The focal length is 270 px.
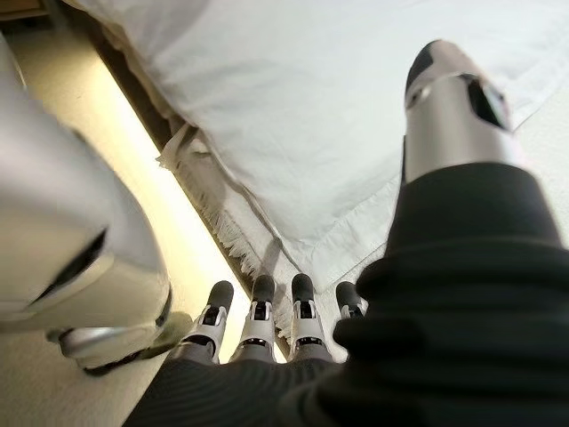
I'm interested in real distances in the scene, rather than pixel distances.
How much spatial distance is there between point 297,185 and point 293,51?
16.9 centimetres

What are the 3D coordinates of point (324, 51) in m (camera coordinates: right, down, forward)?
(0.049, -0.207, 0.339)

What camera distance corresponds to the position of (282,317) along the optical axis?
1.286 feet

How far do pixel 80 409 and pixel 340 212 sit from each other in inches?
22.77

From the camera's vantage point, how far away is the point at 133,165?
0.67 metres

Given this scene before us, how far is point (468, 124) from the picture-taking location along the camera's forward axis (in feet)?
0.20

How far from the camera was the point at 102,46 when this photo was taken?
563 mm

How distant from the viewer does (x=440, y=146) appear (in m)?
0.06

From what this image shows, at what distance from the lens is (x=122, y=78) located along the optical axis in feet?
1.79

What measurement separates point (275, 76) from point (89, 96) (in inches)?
25.63

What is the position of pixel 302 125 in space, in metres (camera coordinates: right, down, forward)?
(0.022, -0.118, 0.347)

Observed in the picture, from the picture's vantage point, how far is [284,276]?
1.269 ft

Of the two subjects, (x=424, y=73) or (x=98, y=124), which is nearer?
(x=424, y=73)

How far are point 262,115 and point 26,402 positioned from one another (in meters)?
0.65

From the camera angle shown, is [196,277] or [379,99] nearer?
[379,99]

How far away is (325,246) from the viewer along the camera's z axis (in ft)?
1.24

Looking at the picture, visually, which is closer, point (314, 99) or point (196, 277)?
point (314, 99)

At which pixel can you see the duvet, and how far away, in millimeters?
[293,107], 343 millimeters
